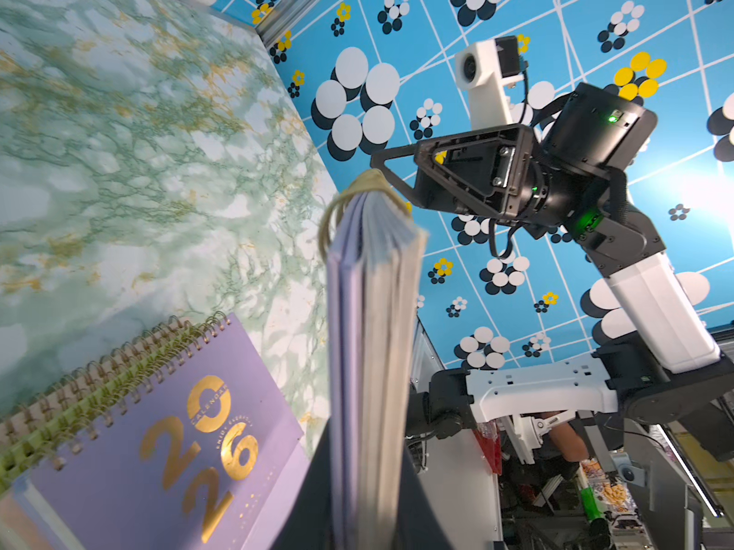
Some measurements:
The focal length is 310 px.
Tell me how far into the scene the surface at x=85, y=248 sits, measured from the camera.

9.8 in

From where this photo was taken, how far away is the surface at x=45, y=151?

9.5 in

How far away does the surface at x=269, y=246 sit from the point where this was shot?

17.7 in

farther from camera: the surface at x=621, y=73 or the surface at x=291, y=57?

the surface at x=291, y=57

